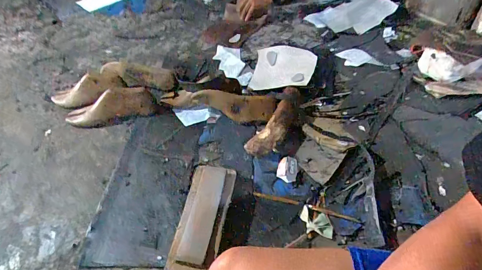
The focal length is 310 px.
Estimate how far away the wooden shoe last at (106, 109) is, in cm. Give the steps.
Endpoints: (65, 119), (155, 98)
Actual size ≈ 25.6 cm
Size in pixels = √((155 - 65)² + (119 - 98)²) = 92 px
Depth = focal length · actual size / size in pixels = 310 · 25.6 / 92 = 86.3 cm
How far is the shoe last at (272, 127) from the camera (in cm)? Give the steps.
Endpoints: (297, 88), (253, 155)
Actual size ≈ 20.8 cm
Size in pixels = √((297 - 253)² + (155 - 88)²) = 80 px
Depth = focal length · actual size / size in pixels = 310 · 20.8 / 80 = 80.6 cm
